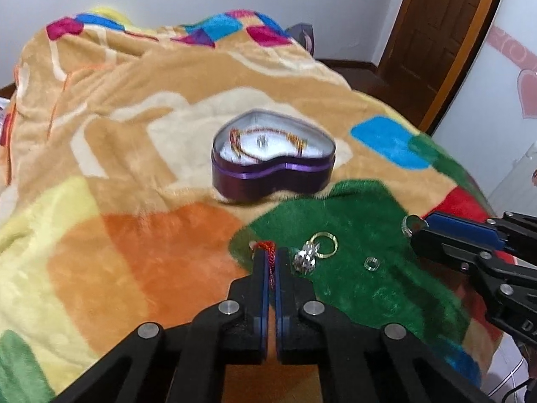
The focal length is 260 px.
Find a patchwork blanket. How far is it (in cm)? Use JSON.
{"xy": [113, 232], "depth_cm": 13.7}
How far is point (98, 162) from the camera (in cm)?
19.0
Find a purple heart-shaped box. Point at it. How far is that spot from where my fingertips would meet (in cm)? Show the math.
Where the fingertips would meet: pixel (271, 259), depth: about 13.1 cm
Purple heart-shaped box: pixel (242, 178), depth: about 18.1 cm
Forward = object depth - fingertip depth = 18.1 - 13.1 = 5.0 cm
Right of the fingertips: about -2.0 cm
Down from the fingertips: about -4.3 cm
Total distance = sqrt(forward^2 + right^2 + down^2) = sqrt(5.0^2 + (-2.0)^2 + (-4.3)^2) = 6.9 cm
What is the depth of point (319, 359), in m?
0.066
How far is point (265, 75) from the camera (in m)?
0.328
